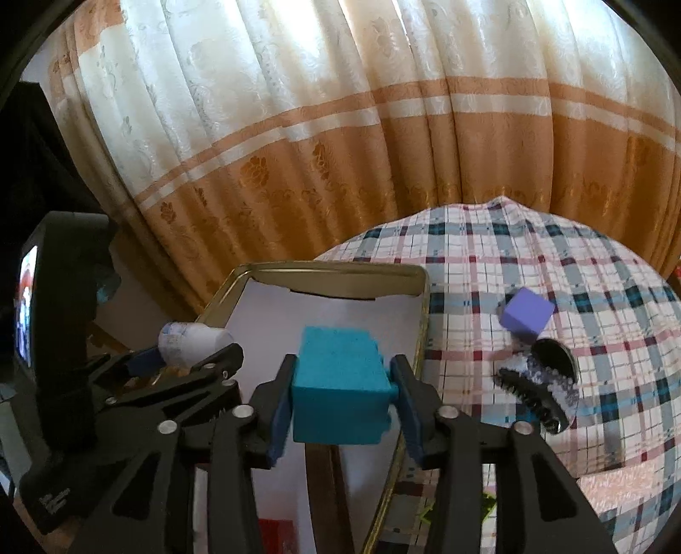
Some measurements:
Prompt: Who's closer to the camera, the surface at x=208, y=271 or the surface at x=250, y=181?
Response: The surface at x=250, y=181

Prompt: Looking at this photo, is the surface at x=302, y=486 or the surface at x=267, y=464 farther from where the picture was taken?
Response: The surface at x=302, y=486

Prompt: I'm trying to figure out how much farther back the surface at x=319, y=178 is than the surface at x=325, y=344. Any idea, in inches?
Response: Around 14.6 in

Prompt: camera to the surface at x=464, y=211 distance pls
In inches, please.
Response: Around 12.1 in

